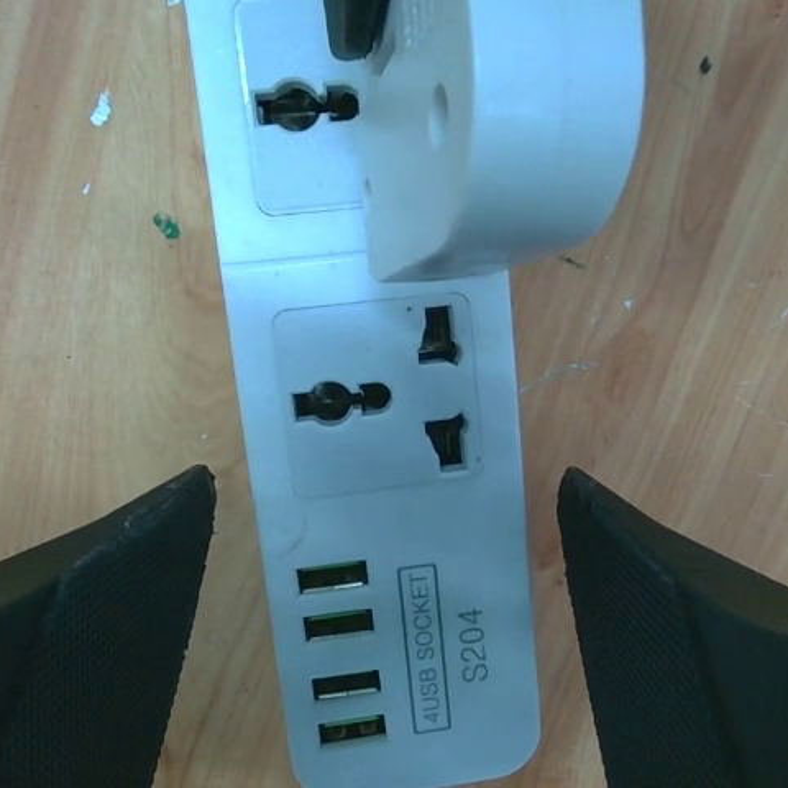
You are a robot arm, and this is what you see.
Query: Wedging a spacer between the white adapter near <373, 357> and the white plug near <498, 123>, should it be placed just left or right of the white adapter near <373, 357> in the image?
A. left
B. right
Result: B. right
Query: Splitting the image with a vertical line between the white adapter near <373, 357> and the white plug near <498, 123>, is the white adapter near <373, 357> in the left or right part?
A. right
B. left
Result: B. left
Query: Judging sizes from this photo as if everything were the same distance away, would you underestimate or overestimate the size of the white adapter near <373, 357> relative to the white plug near <498, 123>?
A. overestimate
B. underestimate
Result: B. underestimate
